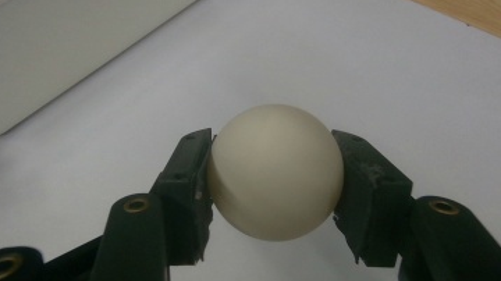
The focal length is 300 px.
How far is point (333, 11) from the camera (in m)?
0.295
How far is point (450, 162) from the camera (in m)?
0.209
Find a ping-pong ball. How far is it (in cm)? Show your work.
Pixel: (274, 162)
Endpoints: (208, 172), (343, 172)
Apparent size = 343 − 208 = 135 px
Physical size ≈ 3.9 cm
Depth = focal length × physical size ÷ apparent size = 300 × 3.9 ÷ 135 = 8.7 cm
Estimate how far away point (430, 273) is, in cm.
6.3
